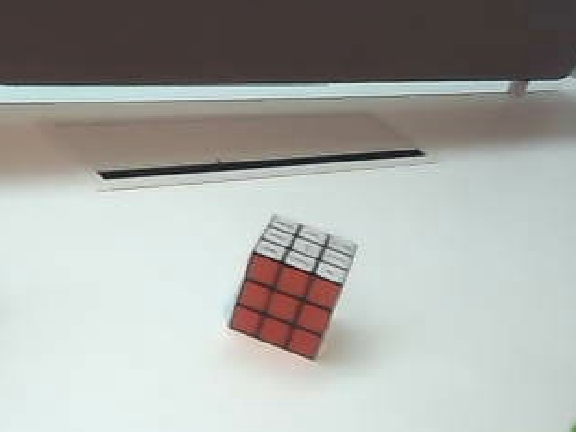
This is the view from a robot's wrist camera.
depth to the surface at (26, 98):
72.1 centimeters
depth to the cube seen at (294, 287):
49.3 centimeters
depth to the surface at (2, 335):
44.5 centimeters
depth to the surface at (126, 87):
79.9 centimeters
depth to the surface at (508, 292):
66.2 centimeters
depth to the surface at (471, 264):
68.6 centimeters
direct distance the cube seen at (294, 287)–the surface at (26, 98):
35.6 centimeters
